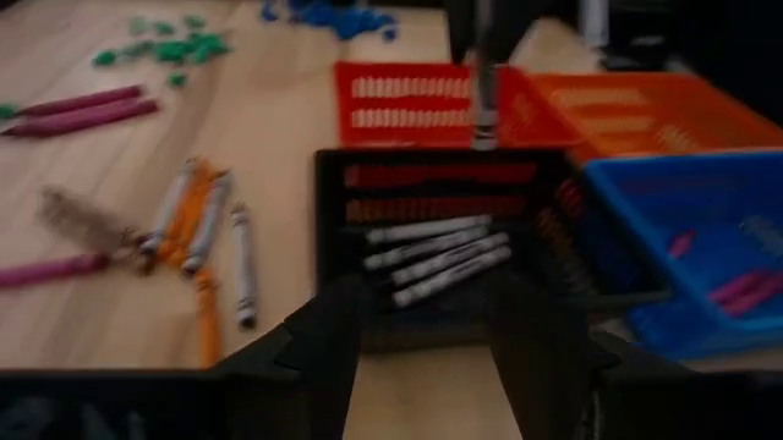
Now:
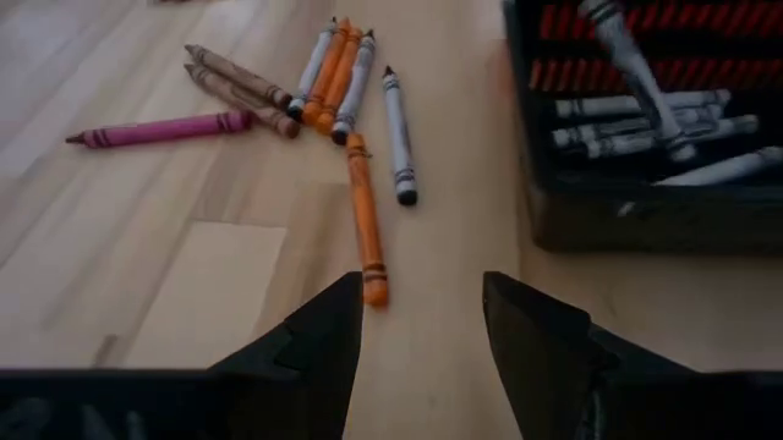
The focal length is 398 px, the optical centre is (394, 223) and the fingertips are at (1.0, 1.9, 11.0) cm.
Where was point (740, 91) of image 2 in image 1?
[496, 214]
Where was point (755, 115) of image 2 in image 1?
[507, 235]
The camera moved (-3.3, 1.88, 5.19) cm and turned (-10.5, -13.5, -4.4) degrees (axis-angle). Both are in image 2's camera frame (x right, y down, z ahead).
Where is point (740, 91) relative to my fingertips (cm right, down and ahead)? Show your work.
Same point in image 1: (496, 214)
Lens distortion: small
With the camera's turn undone = (496, 214) rotated by (10.5, 13.5, 4.4) degrees = (612, 148)
Disparity in x = 612 - 740 = -128 px
Pixels from centre = 612 - 394 = 218 px
Depth = (focal length · move right - pixels from centre · move ahead) / disparity = (398 · (-3.3) - 218 · 5.19) / (-128) = (-1313.4 - 1131.42) / (-128) = -2444.82 / (-128) = 19.1 cm
Right of the camera ≈ 16.9 cm
Down from the camera ≈ -6.5 cm
From the fingertips = (right, down, depth) - fingertips = (16.9, -6.5, 19.1) - (1.0, 1.9, 11.0) = (15.9, -8.4, 8.1) cm
Between the fingers? no
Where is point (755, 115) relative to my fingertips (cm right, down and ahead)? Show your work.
Same point in image 1: (507, 235)
Lens distortion: small
With the camera's turn undone = (507, 235) rotated by (10.5, 13.5, 4.4) degrees = (621, 172)
Disparity in x = 621 - 755 = -134 px
Pixels from centre = 621 - 394 = 227 px
Depth = (focal length · move right - pixels from centre · move ahead) / disparity = (398 · (-3.3) - 227 · 5.19) / (-134) = (-1313.4 - 1178.13) / (-134) = -2491.53 / (-134) = 18.6 cm
Right of the camera ≈ 17.1 cm
Down from the camera ≈ -5.1 cm
From the fingertips = (right, down, depth) - fingertips = (17.1, -5.1, 18.6) - (1.0, 1.9, 11.0) = (16.1, -7.0, 7.6) cm
Between the fingers? no
